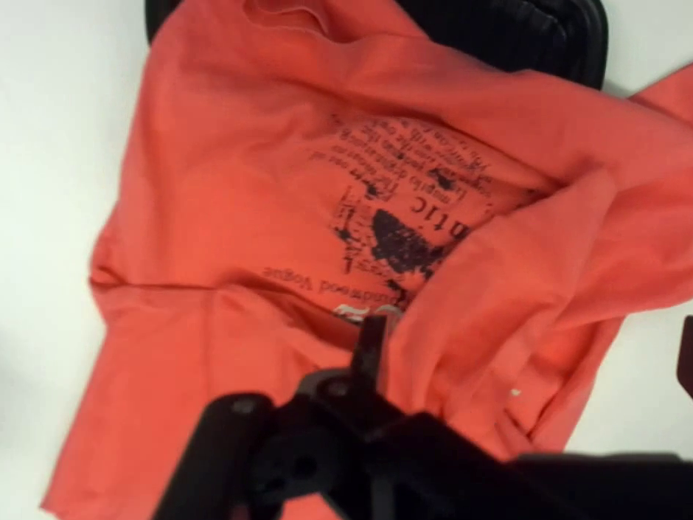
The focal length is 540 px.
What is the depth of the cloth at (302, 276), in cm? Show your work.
Physical size: about 33.7 cm
Edge pixels: (96, 245), (620, 324)
Size in the image = sqrt((620 - 96)^2 + (324 - 245)^2) = 530 px
Depth = focal length * physical size / size in the image = 540 * 33.7 / 530 = 34.3 cm
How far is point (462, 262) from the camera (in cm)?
30.8
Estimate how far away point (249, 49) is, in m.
0.310
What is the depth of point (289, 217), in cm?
32.5
